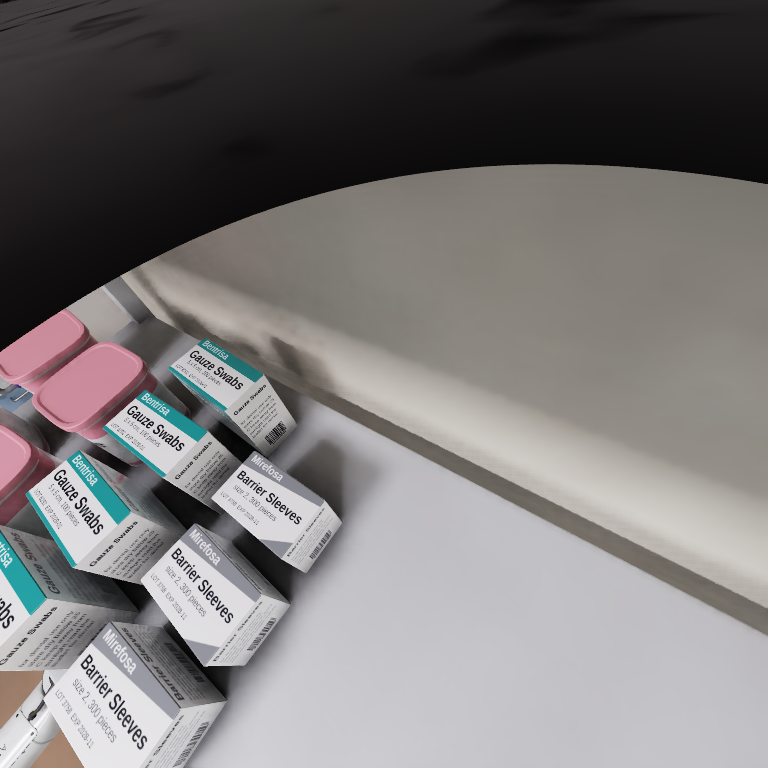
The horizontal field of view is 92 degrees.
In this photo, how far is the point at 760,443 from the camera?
0.213 m

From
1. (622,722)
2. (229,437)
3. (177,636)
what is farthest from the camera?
(229,437)

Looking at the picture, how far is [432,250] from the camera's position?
0.798ft

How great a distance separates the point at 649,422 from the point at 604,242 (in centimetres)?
13.6

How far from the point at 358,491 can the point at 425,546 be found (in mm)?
94

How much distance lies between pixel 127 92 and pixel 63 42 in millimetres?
58

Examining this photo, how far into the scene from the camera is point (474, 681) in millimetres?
306

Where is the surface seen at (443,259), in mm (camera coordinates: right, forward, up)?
(39, 243, 82)

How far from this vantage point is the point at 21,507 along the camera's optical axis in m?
0.380

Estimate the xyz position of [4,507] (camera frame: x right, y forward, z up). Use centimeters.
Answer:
(-37.5, 36.7, -12.2)

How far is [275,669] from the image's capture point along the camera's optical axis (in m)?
0.331

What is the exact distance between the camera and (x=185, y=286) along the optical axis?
0.562 metres

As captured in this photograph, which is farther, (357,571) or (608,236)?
(357,571)

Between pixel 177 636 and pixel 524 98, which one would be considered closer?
pixel 524 98

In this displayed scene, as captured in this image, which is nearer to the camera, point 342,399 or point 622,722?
point 622,722

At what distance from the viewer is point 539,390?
285 mm

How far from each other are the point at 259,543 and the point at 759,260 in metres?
0.440

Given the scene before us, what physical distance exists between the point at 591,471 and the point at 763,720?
0.199 meters

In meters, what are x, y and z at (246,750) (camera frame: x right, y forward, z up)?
(-0.112, 0.301, -0.297)

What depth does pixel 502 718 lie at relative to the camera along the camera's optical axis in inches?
11.42

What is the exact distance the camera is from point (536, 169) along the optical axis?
17.3 centimetres

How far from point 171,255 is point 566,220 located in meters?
0.503

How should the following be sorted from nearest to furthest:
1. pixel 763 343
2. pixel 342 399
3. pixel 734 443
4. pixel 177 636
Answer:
pixel 763 343 < pixel 734 443 < pixel 177 636 < pixel 342 399
